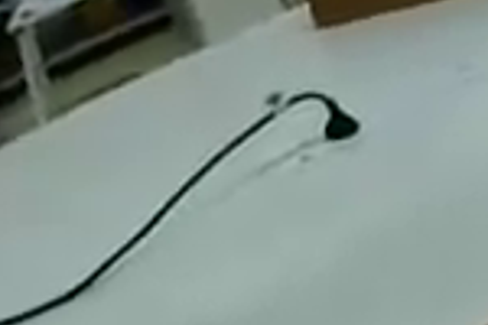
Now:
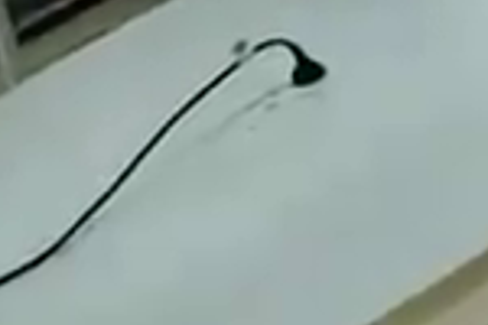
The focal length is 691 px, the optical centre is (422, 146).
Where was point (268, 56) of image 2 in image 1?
[302, 109]
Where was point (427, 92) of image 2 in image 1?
[460, 151]
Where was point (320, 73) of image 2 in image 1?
[354, 127]
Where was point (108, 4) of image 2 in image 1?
[142, 46]
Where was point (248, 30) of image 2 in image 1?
[283, 83]
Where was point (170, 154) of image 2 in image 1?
[202, 200]
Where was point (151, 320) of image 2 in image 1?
out of view
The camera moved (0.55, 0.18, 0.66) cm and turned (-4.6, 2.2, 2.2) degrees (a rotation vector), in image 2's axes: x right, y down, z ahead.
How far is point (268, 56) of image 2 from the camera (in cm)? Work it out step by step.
Same point in image 1: (302, 109)
Lens distortion: small
Without the rotation = (302, 109) rotated by (4.6, -2.2, -2.2) degrees = (271, 58)
Parallax in x = 271 − 268 = 3 px, too small to triangulate
Estimated depth ≈ 81.0 cm
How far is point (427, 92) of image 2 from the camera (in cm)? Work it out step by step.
Same point in image 1: (460, 151)
Lens distortion: small
Without the rotation = (460, 151) rotated by (4.6, -2.2, -2.2) degrees = (433, 95)
Parallax in x = 433 − 427 = 6 px, too small to triangulate
Estimated depth ≈ 63.0 cm
